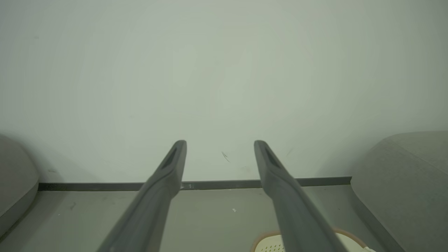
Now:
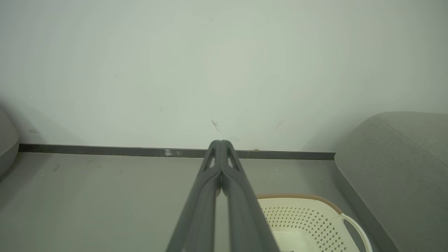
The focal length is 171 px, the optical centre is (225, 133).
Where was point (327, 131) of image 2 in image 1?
[339, 155]
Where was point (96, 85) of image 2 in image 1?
[112, 126]
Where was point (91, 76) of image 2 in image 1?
[108, 119]
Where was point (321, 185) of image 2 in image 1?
[340, 213]
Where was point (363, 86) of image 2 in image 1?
[370, 109]
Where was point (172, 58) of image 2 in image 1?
[182, 98]
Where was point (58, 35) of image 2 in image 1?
[79, 84]
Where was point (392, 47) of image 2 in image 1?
[393, 70]
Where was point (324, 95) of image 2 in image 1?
[331, 121]
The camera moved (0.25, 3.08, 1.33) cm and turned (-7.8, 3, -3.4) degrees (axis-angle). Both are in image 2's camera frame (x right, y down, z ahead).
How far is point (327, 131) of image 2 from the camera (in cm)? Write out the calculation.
Same point in image 1: (339, 155)
Lens distortion: small
Corrected for the turn = (339, 155) rotated by (7.8, -3, 3.4) degrees = (325, 137)
Disparity in y = 137 − 131 = 6 px, too small to triangulate
Depth by eye ≈ 68.2 cm
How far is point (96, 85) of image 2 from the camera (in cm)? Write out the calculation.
Same point in image 1: (112, 126)
Lens distortion: too large to triangulate
Depth by eye ≈ 52.8 cm
